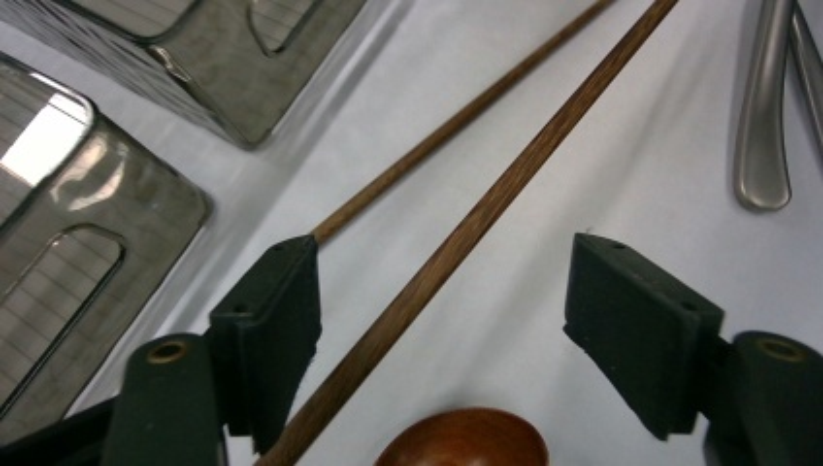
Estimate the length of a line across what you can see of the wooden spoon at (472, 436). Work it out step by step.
Actual size: about 5.1 cm
Edges: (398, 436), (540, 436)
Size in pixels = 540 - 398 = 142 px
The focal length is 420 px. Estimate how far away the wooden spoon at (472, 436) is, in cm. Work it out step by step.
Distance from the camera = focal length * actual size / size in pixels = 420 * 5.1 / 142 = 15.1 cm
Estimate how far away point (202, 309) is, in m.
0.186
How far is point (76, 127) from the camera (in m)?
0.128
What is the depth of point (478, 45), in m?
0.216
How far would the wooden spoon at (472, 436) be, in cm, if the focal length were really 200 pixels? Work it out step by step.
Distance from the camera = focal length * actual size / size in pixels = 200 * 5.1 / 142 = 7.2 cm
